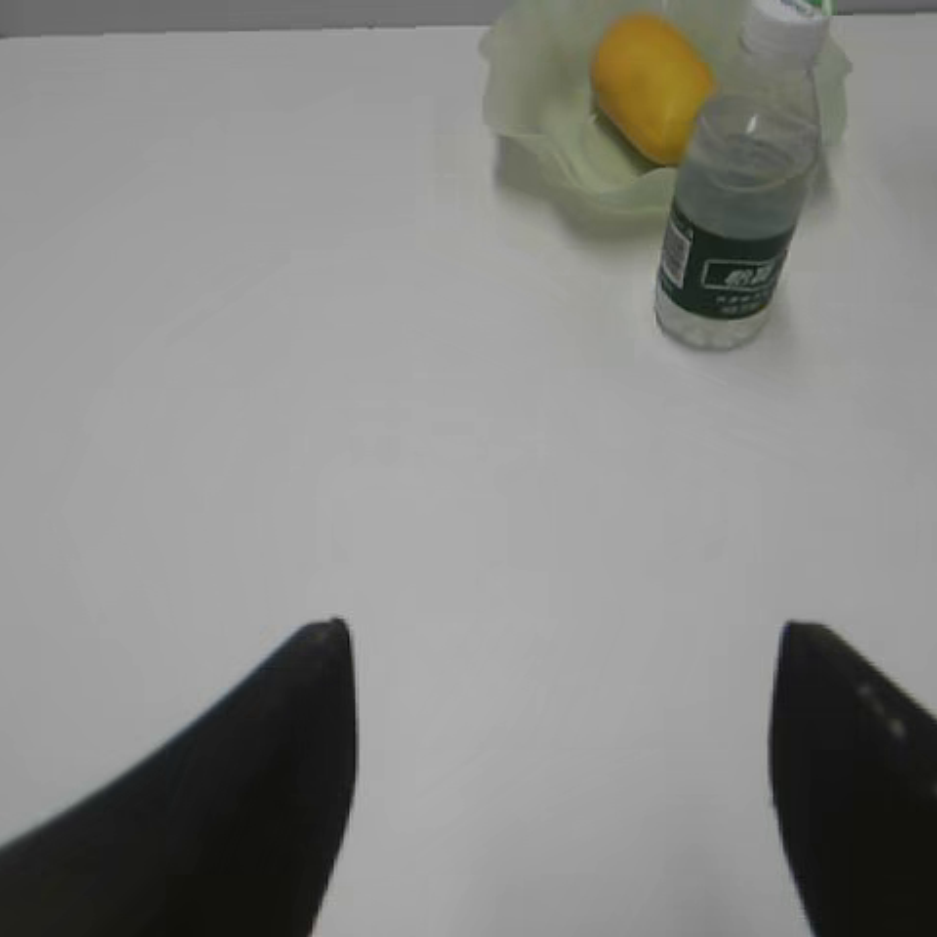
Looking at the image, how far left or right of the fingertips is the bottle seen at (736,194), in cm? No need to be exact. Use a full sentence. For the fingers to line up with the bottle seen at (736,194), the hand should shift 8 centimetres right.
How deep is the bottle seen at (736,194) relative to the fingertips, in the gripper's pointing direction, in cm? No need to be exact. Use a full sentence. Along where the gripper points, the separation between its tips and the bottle seen at (736,194) is 31 centimetres.
